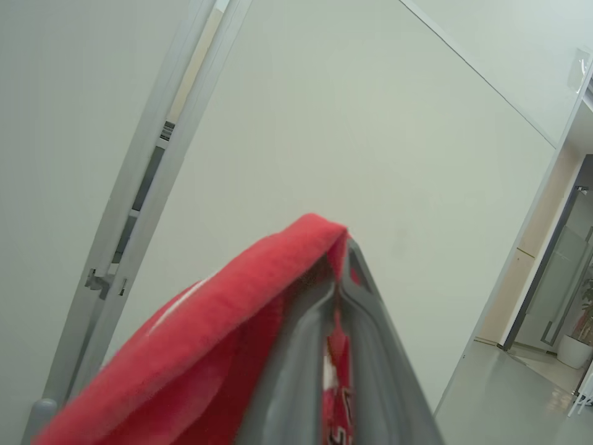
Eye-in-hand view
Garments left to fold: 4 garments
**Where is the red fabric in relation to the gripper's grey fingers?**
The red fabric is held between the gripper's grey fingers.

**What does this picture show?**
A grey gripper holds a piece of red fabric with white markings in front of large pale panels, with a doorway and a potted plant off to the right.

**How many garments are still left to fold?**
There are 4 garments left to fold.

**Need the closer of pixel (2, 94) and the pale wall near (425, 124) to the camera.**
pixel (2, 94)

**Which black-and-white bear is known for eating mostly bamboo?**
The giant panda eats mostly bamboo.

